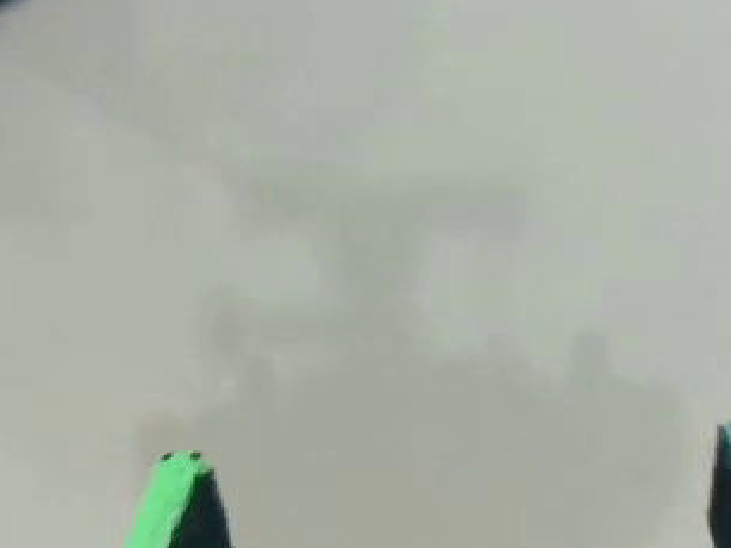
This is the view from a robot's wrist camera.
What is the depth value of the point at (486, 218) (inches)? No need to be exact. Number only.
10
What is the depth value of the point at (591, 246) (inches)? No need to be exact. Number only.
10
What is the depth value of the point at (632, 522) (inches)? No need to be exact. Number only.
10
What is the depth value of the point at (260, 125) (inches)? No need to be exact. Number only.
9
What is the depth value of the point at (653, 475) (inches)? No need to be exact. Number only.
10
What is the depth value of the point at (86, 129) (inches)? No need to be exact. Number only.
9
